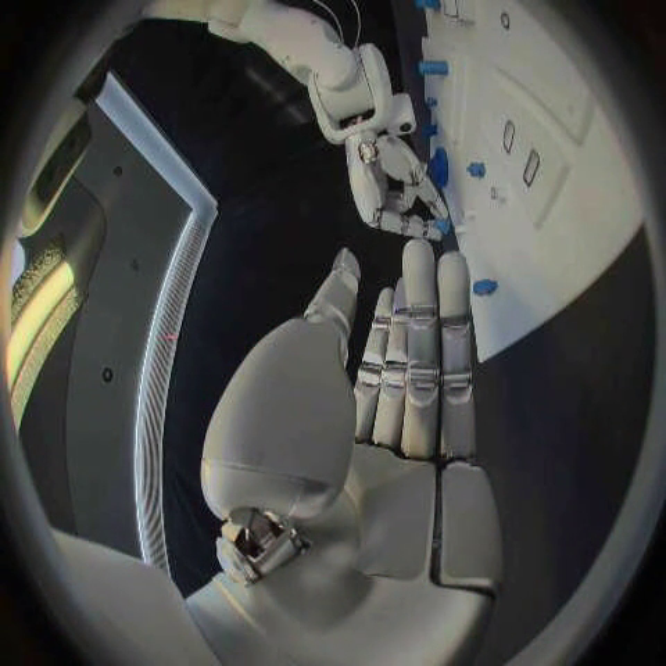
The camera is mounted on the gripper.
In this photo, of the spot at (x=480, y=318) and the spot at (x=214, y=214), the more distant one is the spot at (x=214, y=214).
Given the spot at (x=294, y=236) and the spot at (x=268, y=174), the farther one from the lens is the spot at (x=268, y=174).
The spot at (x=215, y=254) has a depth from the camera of 1.291 meters.
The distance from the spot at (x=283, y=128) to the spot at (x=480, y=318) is 1.501 meters.
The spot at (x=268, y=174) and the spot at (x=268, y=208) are 0.410 meters apart.
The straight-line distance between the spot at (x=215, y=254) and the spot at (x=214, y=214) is 0.582 meters.
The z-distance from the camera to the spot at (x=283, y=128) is 0.994 meters.
